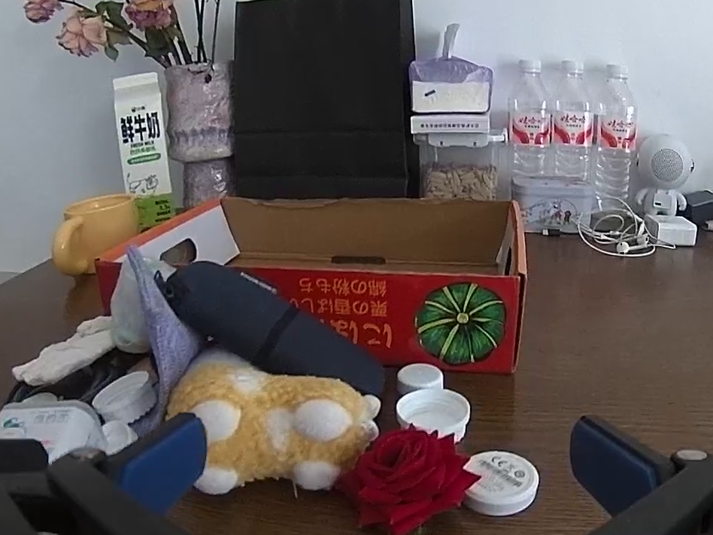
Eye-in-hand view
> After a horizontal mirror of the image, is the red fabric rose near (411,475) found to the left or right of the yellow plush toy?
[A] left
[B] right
[A] left
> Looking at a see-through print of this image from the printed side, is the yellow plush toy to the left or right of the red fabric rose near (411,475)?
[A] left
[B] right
[A] left
